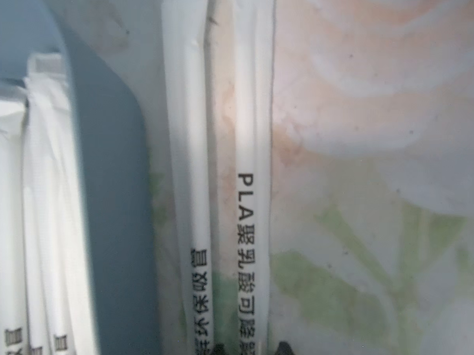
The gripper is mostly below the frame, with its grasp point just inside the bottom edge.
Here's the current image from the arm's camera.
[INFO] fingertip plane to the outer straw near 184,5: 41 mm
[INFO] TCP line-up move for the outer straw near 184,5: Left: 20 mm, then up: 103 mm
